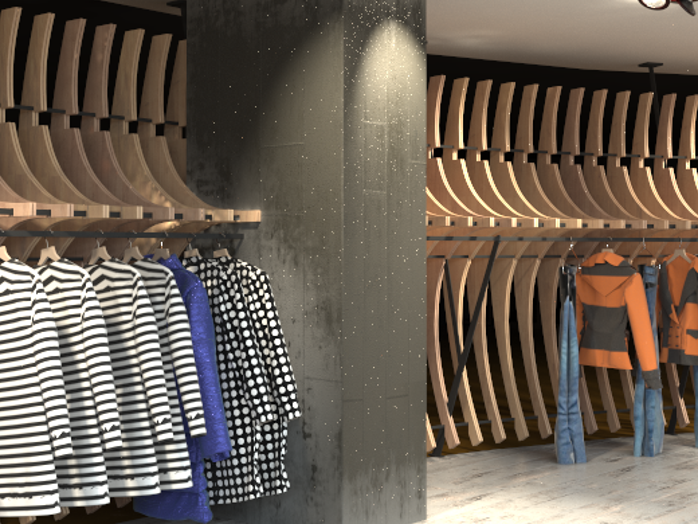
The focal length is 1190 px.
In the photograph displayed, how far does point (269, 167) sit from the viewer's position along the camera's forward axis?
5.87 meters

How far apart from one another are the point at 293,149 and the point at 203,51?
2.80 feet

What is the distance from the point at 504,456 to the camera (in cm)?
785

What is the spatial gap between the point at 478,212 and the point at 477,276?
0.53 meters

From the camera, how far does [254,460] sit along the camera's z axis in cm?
546

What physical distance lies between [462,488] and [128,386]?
241 cm

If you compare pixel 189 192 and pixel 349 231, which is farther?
pixel 189 192

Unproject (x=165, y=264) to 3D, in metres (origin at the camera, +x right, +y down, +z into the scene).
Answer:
(-0.84, 0.01, 5.52)

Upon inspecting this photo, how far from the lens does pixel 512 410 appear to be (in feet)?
26.6

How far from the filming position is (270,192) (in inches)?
231

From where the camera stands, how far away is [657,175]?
8867 millimetres

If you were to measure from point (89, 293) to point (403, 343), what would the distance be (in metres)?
1.67

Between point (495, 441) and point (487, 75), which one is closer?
point (495, 441)

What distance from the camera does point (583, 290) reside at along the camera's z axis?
798cm

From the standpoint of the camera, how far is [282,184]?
5807mm

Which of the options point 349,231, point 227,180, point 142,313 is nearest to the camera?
point 142,313

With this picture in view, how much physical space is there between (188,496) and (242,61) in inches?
84.6

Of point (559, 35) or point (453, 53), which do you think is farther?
point (453, 53)

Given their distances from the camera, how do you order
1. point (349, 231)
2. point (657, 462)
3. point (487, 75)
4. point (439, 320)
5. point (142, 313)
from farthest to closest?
point (439, 320) → point (487, 75) → point (657, 462) → point (349, 231) → point (142, 313)

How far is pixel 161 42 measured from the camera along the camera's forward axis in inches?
251

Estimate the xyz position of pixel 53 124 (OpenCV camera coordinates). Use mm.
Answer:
(-1504, -701, 6083)

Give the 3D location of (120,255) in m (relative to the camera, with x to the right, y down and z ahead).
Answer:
(-1.15, -0.03, 6.03)

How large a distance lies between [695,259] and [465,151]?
10.9m
